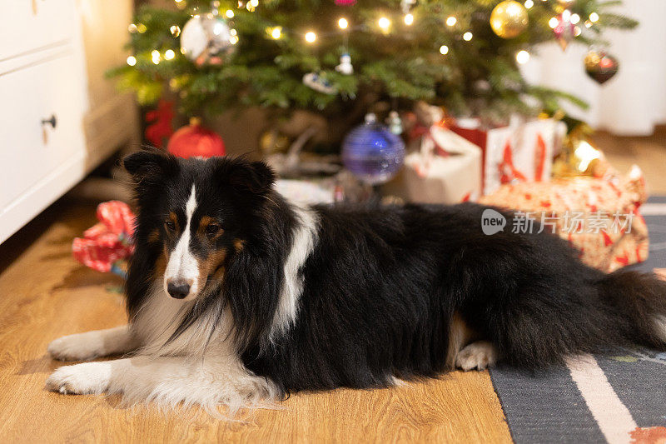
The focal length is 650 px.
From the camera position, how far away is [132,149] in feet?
15.1

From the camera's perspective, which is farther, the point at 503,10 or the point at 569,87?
the point at 569,87

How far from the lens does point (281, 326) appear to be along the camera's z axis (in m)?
1.96

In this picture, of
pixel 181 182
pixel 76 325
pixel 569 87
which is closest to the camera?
pixel 181 182

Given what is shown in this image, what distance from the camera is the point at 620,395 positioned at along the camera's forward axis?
77.3 inches

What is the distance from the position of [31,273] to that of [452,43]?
240 cm

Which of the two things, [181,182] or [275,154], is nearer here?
[181,182]

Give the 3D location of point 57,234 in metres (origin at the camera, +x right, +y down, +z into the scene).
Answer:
(-1.51, 0.07, 3.55)

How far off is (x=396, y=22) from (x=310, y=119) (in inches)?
57.1

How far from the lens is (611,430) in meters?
1.78

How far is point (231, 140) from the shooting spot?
4.91 metres

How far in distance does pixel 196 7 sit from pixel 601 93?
358 centimetres

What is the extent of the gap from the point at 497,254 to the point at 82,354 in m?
1.42

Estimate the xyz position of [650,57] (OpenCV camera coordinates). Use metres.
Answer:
(2.50, -1.30, 5.09)

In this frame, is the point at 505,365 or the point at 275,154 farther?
the point at 275,154

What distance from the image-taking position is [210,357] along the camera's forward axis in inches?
77.3

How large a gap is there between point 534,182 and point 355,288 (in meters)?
1.41

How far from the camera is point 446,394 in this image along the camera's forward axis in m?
2.02

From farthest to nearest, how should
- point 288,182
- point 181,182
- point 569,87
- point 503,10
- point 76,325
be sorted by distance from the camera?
point 569,87 > point 288,182 > point 503,10 > point 76,325 > point 181,182

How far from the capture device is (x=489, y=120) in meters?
3.67

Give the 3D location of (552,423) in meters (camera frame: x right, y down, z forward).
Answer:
(0.62, 0.57, 1.83)

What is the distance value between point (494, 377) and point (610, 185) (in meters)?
1.34

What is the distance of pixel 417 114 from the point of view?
368cm
